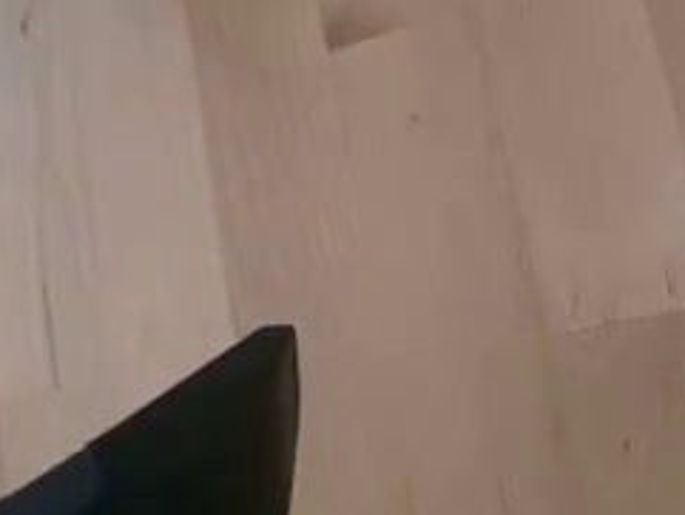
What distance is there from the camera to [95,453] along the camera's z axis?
76 millimetres

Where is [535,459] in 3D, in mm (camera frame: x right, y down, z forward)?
(52, 54, 244)

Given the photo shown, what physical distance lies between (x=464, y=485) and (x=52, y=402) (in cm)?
14.0

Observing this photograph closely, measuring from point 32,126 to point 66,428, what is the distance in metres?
0.103

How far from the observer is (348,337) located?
269 mm

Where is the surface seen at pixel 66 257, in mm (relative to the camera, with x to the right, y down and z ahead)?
(-90, -1, 313)

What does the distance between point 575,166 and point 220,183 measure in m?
0.111

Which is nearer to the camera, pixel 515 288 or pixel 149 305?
pixel 515 288

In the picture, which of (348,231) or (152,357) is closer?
(348,231)

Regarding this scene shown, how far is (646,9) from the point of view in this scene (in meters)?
0.244

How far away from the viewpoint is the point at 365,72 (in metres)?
0.276

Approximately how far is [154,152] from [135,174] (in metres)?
0.010

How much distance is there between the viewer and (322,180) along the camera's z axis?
0.911ft

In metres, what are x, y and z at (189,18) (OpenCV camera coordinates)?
(-0.050, -0.079, 0.303)

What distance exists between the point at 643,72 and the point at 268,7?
0.120 metres

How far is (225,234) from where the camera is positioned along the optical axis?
0.289 meters

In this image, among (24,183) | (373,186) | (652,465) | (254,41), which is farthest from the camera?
(24,183)

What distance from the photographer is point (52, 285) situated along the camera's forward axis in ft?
1.030

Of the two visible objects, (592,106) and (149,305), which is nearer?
(592,106)

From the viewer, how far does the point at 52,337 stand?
1.023 feet

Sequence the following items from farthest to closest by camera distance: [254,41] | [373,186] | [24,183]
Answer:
[24,183] → [254,41] → [373,186]

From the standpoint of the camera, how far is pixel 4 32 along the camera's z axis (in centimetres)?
33.4

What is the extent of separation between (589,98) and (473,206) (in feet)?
0.145
